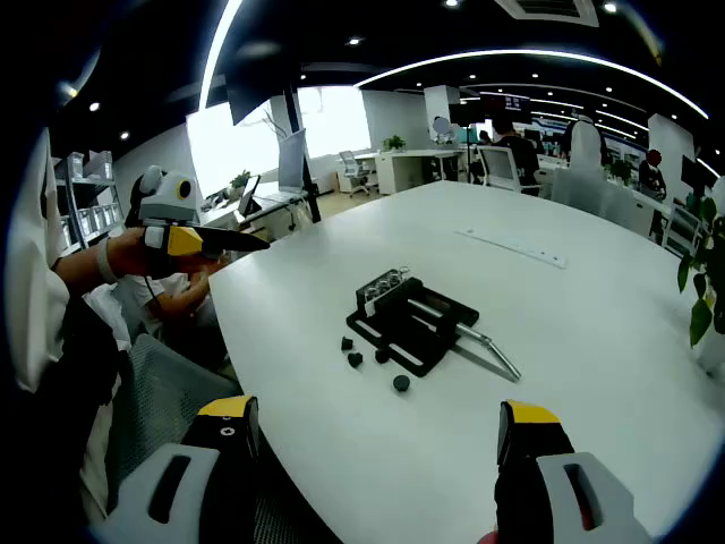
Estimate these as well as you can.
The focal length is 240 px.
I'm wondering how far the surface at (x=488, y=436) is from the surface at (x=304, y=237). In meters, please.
0.68 m
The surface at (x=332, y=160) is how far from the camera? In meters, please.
4.31 m
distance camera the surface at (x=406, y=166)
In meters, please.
3.60 m
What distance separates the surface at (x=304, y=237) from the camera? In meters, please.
0.70 m
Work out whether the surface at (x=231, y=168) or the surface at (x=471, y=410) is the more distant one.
the surface at (x=231, y=168)
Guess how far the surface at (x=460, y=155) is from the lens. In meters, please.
3.19 m
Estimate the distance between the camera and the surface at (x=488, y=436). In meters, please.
0.18 m
